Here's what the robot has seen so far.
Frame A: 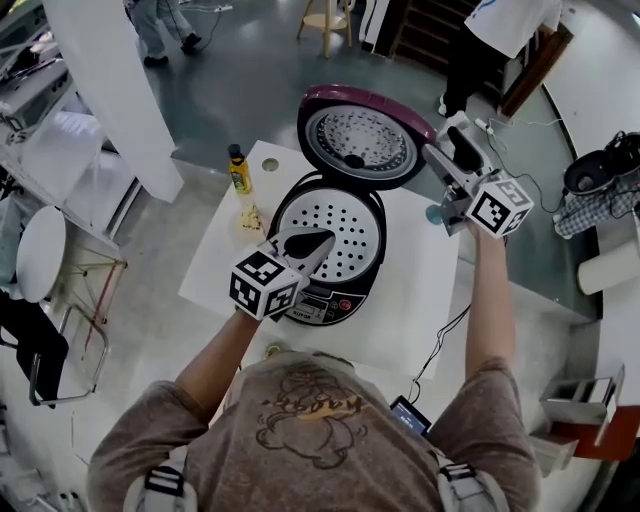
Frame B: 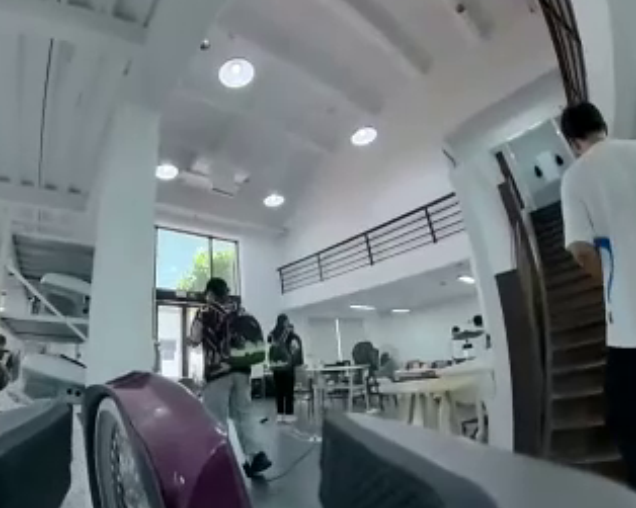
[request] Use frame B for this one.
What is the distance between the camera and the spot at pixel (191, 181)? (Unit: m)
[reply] 6.55
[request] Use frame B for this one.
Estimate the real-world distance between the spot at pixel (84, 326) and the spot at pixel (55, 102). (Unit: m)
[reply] 1.57
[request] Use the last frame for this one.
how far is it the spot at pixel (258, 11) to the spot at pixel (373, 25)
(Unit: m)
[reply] 2.25
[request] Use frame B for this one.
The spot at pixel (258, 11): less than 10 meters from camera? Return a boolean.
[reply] True
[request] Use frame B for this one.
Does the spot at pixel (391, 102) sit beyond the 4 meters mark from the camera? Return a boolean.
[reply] True
